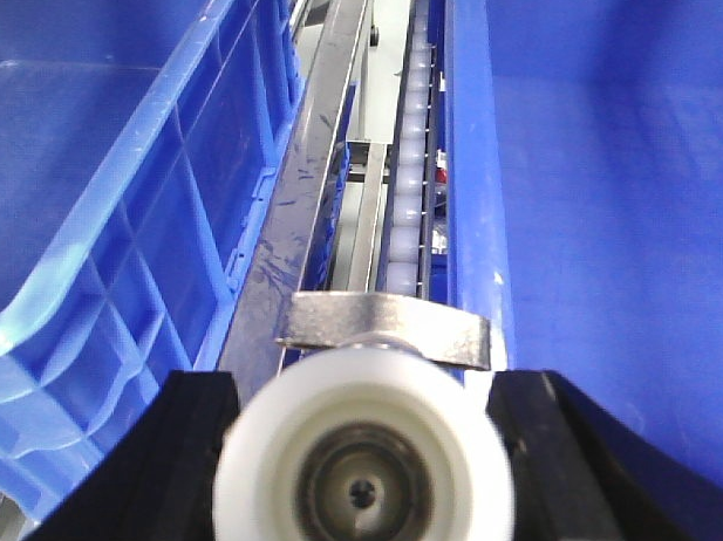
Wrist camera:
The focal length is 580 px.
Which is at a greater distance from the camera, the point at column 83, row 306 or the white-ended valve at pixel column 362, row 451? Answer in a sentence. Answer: Checking the point at column 83, row 306 against the white-ended valve at pixel column 362, row 451, the farther from the camera turns out to be the point at column 83, row 306.
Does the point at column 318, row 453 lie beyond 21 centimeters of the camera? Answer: No
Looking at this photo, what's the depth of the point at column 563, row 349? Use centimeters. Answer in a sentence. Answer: From the viewpoint of this photo, the point at column 563, row 349 is 36.2 centimeters away.
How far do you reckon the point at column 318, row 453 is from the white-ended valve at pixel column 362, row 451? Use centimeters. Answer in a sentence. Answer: Going straight from the point at column 318, row 453 to the white-ended valve at pixel column 362, row 451 covers 0.7 centimeters.
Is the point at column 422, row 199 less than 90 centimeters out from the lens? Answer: Yes
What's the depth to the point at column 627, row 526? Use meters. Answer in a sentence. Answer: From the viewpoint of this photo, the point at column 627, row 526 is 0.073 meters away.
